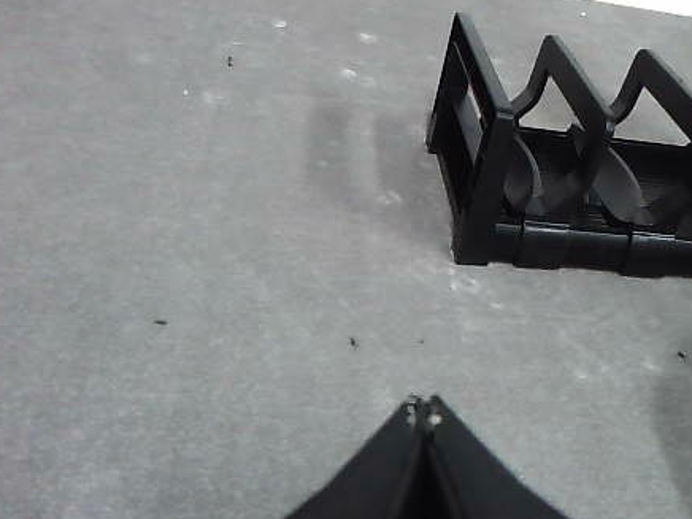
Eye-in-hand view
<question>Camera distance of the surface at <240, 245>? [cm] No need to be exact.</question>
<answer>Roughly 33cm.</answer>
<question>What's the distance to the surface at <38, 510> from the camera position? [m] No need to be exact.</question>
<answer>0.22m.</answer>
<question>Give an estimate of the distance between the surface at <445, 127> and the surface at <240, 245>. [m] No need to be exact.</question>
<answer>Just about 0.14m.</answer>
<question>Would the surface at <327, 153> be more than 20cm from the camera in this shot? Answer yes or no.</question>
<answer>yes</answer>
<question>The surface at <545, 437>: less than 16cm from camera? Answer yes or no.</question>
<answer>no</answer>
